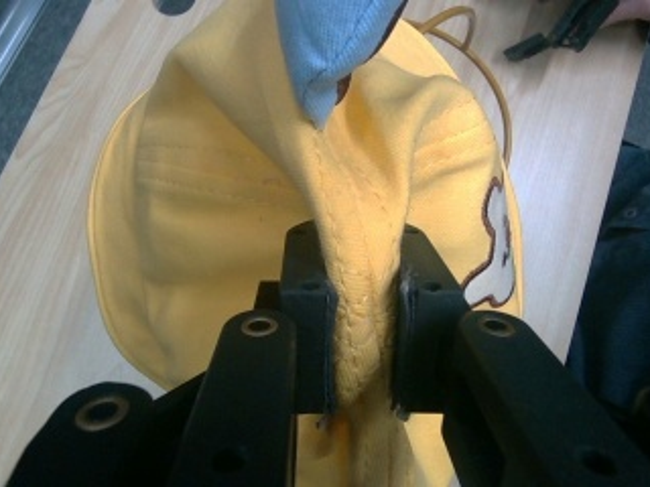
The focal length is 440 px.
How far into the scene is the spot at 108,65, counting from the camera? 474 mm
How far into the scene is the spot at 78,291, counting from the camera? 429 mm
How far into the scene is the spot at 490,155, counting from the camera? 147 mm
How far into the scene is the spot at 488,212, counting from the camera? 146 mm
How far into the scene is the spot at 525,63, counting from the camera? 491 mm
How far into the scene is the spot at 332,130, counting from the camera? 102 mm
